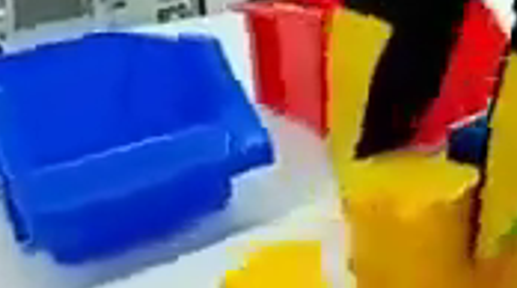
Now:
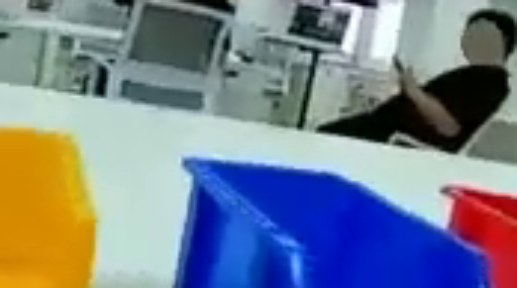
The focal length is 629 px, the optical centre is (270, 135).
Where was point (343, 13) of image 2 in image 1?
out of view
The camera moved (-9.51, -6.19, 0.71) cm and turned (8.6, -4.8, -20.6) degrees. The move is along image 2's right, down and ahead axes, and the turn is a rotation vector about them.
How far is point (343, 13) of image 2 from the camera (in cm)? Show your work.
Match in image 1: out of view, so can't triangulate
Depth ≈ 341.0 cm
